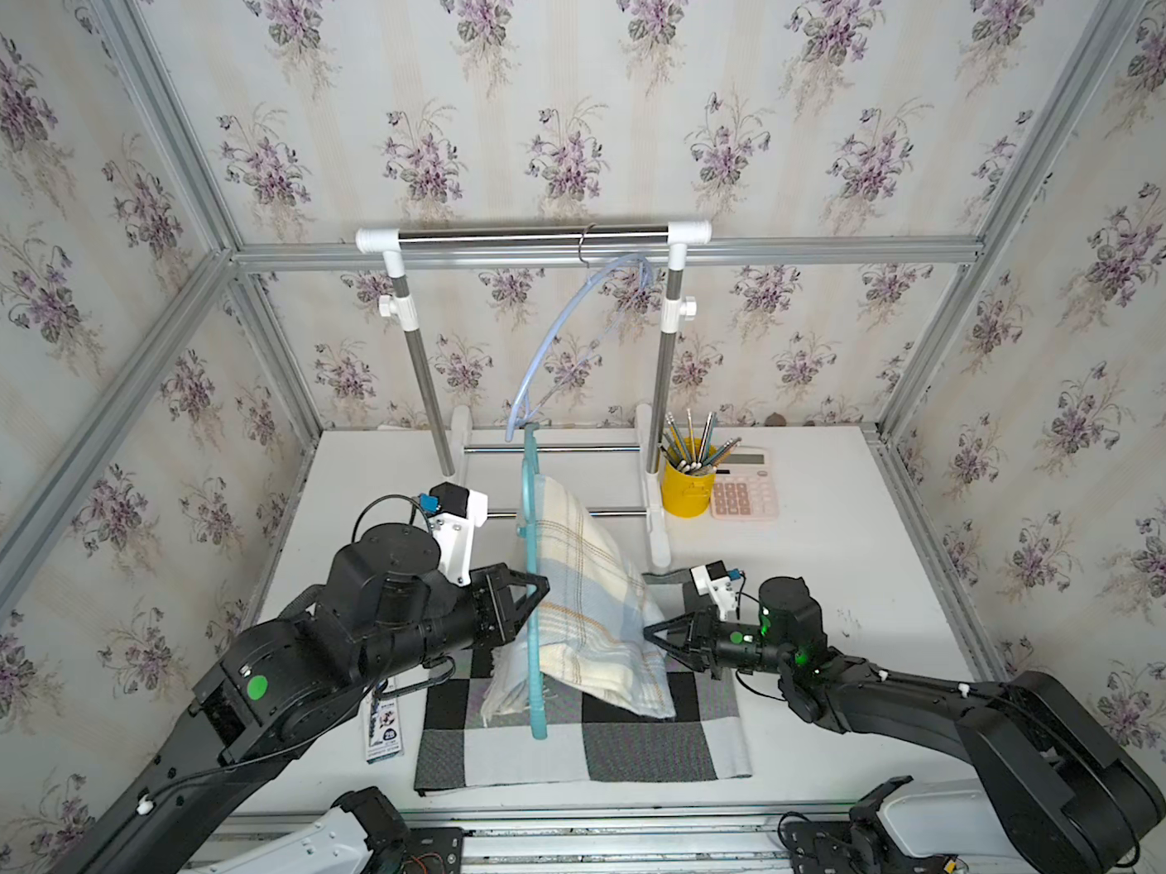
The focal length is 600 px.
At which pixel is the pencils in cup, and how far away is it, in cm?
(688, 453), 106.5 cm
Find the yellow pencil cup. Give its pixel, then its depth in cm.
(683, 494), 103.7 cm
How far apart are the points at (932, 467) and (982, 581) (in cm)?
24.0
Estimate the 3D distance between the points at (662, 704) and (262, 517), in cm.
78.5
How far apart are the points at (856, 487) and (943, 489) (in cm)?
15.4
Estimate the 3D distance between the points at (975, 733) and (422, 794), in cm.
64.7
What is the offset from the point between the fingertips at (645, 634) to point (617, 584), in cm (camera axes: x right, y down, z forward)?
-3.9, -7.5, -4.1
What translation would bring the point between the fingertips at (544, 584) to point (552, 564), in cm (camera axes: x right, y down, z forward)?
0.4, -0.7, 9.4
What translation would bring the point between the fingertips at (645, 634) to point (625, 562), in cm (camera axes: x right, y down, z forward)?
-2.7, -9.7, 0.0
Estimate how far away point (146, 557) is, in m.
0.804
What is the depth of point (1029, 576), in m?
0.921
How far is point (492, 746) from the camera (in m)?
0.830
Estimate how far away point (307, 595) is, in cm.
44.2
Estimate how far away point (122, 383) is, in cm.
73.3
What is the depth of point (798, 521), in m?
1.091
